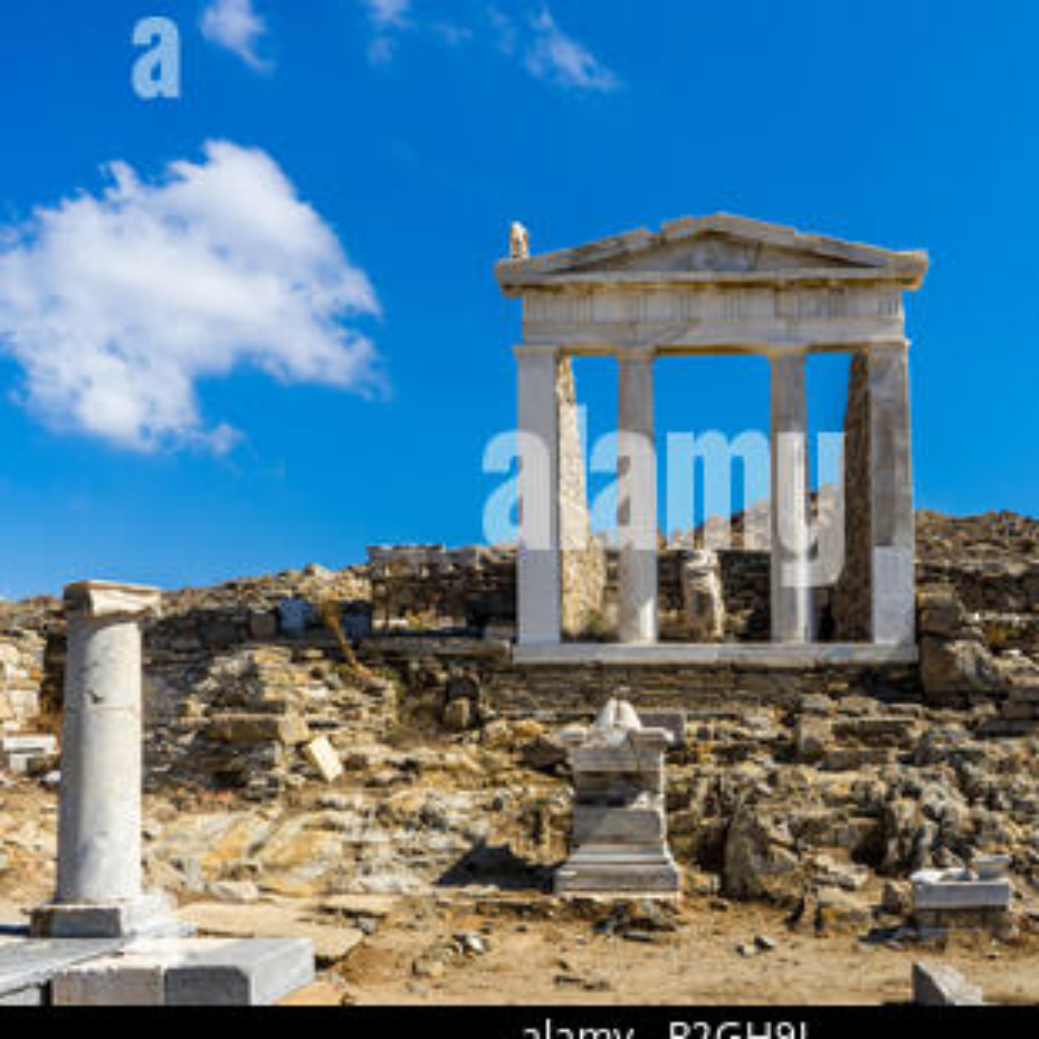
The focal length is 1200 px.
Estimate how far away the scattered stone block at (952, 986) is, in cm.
677.9
